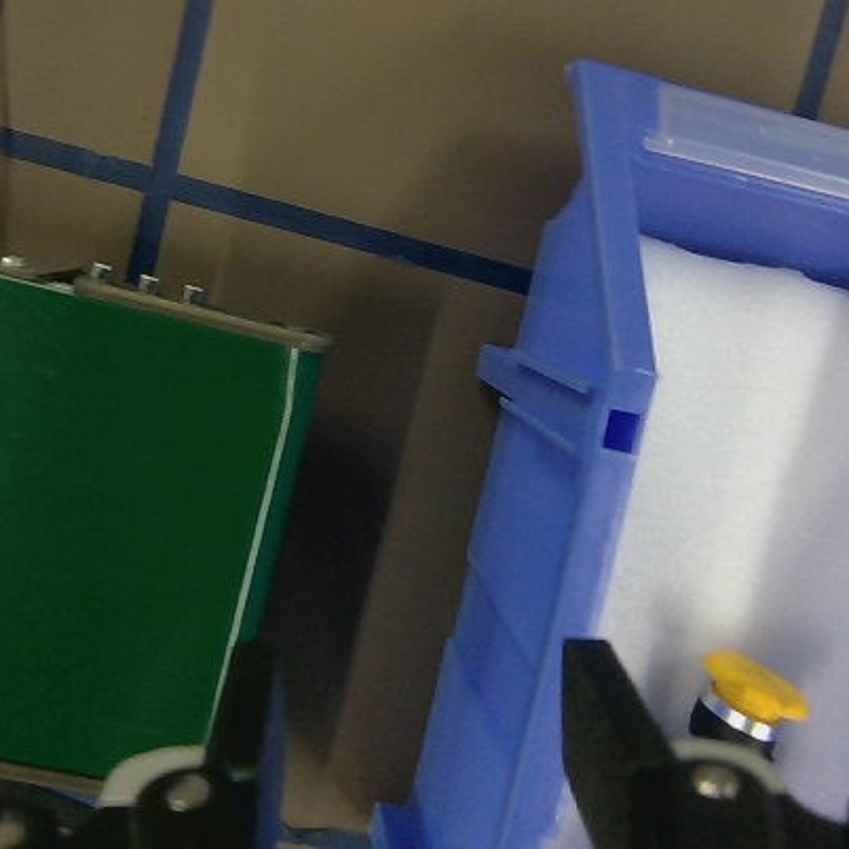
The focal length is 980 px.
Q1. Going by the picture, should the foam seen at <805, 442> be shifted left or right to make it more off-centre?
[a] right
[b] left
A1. [a] right

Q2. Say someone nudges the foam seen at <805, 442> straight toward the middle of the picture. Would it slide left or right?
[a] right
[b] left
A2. [b] left

